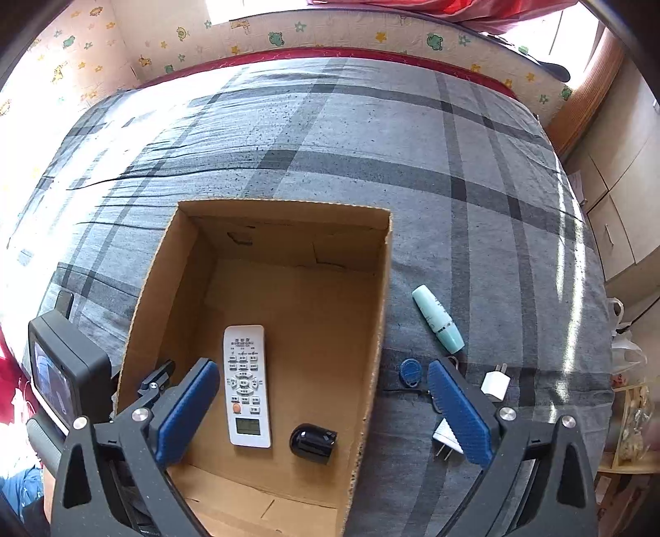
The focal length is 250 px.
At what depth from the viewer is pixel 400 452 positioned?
8.79 inches

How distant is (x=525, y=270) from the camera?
29.2 cm

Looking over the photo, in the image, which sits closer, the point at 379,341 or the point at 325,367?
the point at 379,341

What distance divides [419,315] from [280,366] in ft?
0.56

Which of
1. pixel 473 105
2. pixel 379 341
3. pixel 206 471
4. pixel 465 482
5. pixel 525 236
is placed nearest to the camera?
pixel 379 341

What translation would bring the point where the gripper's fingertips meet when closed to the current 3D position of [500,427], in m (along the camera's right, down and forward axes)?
(0.056, 0.009, -0.070)

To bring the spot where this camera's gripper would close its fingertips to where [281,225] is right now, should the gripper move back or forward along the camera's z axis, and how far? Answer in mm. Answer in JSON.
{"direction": "forward", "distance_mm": 103}

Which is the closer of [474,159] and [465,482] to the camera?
[465,482]

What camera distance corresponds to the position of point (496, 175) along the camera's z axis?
36.8cm

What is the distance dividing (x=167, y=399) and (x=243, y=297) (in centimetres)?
23.1

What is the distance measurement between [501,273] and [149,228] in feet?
1.87

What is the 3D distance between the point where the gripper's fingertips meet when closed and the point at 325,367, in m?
0.14

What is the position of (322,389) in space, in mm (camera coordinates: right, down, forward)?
(-3, 110, 256)

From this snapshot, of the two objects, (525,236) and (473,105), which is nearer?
(525,236)

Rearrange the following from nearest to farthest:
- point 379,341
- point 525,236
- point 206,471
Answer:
1. point 379,341
2. point 206,471
3. point 525,236

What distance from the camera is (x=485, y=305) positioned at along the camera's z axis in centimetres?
27.9

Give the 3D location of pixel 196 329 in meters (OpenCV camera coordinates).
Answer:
(-0.161, 0.053, 0.287)

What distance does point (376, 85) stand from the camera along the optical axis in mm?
487

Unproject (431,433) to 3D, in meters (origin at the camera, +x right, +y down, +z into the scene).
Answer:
(0.117, 0.161, 0.229)

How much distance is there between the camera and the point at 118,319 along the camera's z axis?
0.974 ft

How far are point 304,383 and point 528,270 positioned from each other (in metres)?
0.35

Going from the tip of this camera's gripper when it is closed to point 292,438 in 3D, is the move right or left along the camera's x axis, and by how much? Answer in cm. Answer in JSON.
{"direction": "left", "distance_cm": 3.4}

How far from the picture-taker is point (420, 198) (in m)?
0.35

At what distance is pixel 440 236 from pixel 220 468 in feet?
1.35

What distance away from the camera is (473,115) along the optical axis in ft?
1.46

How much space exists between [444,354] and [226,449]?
27.6 centimetres

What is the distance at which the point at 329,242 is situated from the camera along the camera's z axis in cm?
25.2
